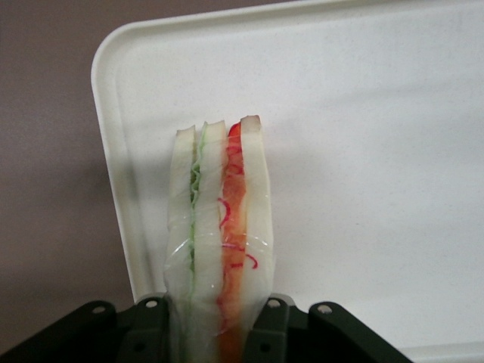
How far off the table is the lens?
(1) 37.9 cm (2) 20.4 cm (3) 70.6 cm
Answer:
(2)
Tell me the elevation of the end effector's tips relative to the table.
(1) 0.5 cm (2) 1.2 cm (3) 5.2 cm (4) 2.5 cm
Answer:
(3)
